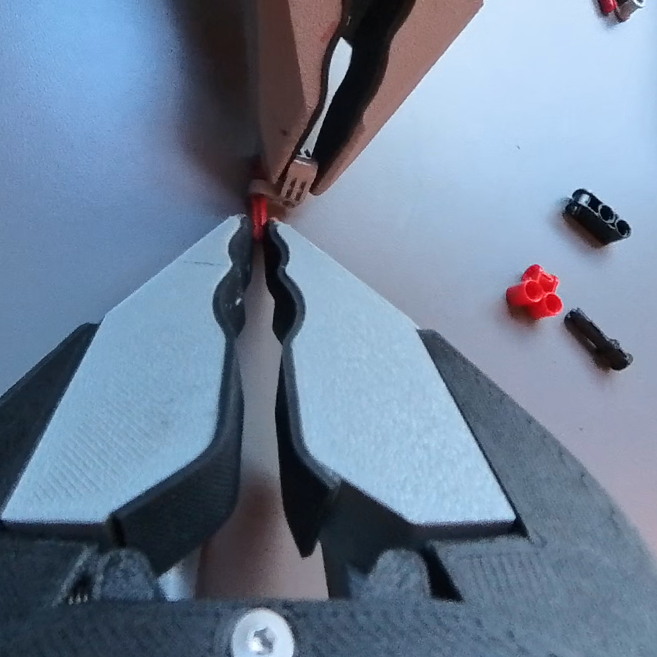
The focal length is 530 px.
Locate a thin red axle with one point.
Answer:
(258, 209)

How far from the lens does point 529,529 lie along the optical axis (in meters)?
0.070

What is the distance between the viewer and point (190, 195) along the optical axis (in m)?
0.144

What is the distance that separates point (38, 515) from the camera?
6.3 cm

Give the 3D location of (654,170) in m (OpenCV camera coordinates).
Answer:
(0.127, -0.065, 0.226)

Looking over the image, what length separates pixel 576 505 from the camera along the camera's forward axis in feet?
0.243

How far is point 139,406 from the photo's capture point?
7.8 centimetres

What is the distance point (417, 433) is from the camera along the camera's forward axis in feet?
0.263

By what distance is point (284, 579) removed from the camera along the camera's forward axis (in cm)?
14.0

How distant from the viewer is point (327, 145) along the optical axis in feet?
0.474

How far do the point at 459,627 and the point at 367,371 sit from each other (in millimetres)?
40

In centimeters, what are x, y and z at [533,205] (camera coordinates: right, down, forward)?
(7.1, -4.5, 19.7)
